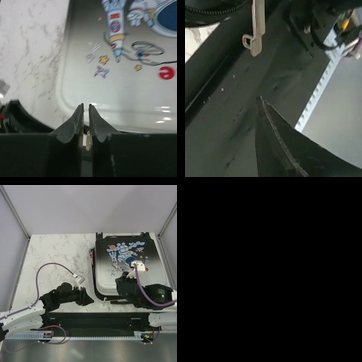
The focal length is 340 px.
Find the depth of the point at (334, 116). 473 mm
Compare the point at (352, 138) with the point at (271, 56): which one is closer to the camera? the point at (271, 56)
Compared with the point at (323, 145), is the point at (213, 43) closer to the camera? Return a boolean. true
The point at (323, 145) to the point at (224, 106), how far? 172 mm
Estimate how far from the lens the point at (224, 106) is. 331 mm
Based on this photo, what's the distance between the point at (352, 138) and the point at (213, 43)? 268 mm
